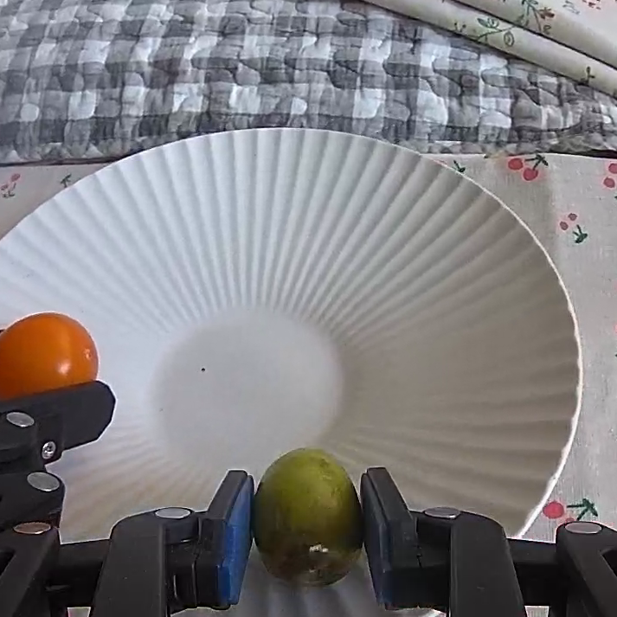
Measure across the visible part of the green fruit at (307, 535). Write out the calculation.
Actual size ≈ 2.9 cm
Edge pixels: (307, 448), (307, 586)
Apparent size = 586 − 448 = 138 px
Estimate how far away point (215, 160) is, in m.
0.266
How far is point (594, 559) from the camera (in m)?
0.078
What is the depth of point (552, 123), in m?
0.284
